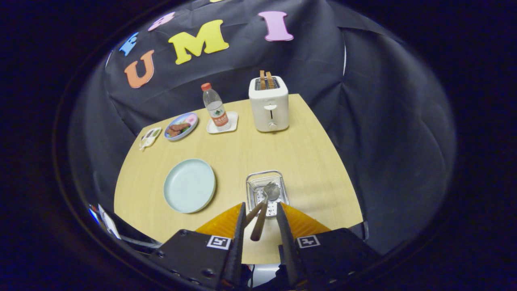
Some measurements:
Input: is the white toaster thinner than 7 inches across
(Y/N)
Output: Y
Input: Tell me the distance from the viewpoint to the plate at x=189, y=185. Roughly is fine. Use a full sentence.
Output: Seen from the camera, the plate at x=189, y=185 lies at a depth of 14 inches.
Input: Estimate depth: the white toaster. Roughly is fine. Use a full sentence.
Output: The camera is separated from the white toaster by 14 inches.
